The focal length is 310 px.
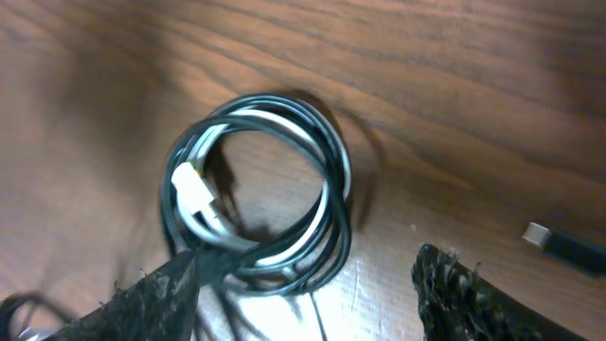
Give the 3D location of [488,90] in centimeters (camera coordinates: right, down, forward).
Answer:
(9.0, -3.7, 14.5)

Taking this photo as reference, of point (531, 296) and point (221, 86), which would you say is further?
point (221, 86)

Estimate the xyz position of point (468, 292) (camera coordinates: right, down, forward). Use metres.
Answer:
(0.039, 0.029, 0.071)

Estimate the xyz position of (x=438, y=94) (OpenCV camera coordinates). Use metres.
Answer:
(0.069, -0.037, 0.152)

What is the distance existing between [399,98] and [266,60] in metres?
0.081

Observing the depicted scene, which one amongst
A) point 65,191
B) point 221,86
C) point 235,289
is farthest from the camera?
point 65,191

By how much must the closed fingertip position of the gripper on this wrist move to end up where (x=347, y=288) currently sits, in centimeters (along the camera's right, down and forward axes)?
(2.4, 2.5, 6.0)

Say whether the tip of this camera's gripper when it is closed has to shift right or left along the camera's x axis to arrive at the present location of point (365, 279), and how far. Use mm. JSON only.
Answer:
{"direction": "right", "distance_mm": 33}

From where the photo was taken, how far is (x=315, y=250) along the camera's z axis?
16.0cm

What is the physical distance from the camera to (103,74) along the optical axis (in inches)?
8.79

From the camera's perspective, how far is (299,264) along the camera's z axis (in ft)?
0.531

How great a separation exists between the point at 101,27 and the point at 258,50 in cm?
13.6

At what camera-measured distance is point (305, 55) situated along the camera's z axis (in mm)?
176

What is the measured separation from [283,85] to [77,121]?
164 mm

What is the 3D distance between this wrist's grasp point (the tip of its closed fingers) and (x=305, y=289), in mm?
71

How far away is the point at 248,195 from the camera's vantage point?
177mm

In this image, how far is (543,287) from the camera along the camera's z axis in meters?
0.130

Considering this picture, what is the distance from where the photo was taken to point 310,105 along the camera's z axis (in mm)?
168

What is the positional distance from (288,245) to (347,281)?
0.035 meters

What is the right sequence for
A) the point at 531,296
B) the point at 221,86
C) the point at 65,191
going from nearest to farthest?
1. the point at 531,296
2. the point at 221,86
3. the point at 65,191

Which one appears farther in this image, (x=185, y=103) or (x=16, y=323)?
(x=16, y=323)

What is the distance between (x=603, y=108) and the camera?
0.429 feet

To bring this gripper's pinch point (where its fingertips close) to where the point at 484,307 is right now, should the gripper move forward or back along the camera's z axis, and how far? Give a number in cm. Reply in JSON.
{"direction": "back", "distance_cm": 3.0}

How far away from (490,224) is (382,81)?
0.283ft

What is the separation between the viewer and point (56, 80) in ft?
0.781

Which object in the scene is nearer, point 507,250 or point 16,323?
point 507,250

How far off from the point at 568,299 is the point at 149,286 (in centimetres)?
16.0
